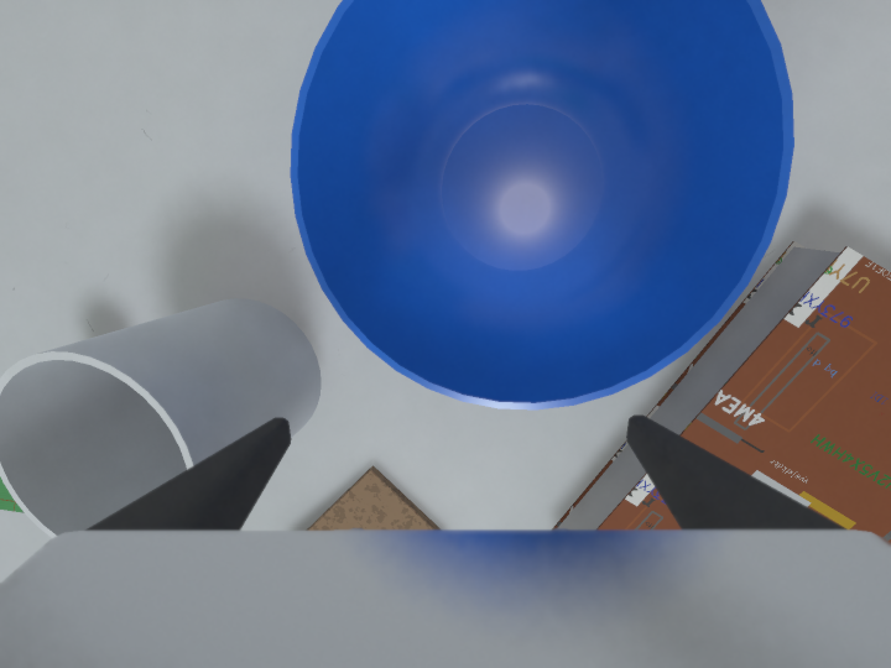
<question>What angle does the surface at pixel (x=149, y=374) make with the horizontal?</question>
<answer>90°</answer>
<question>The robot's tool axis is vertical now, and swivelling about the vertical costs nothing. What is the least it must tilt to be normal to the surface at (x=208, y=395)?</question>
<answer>90°</answer>
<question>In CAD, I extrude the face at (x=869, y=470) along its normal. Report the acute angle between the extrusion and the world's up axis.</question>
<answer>0°</answer>
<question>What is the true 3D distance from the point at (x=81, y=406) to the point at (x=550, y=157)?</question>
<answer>23.8 centimeters</answer>
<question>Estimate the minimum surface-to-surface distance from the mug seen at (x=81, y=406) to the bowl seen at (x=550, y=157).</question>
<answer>5.0 centimeters</answer>
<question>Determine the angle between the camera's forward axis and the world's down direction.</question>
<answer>18°</answer>
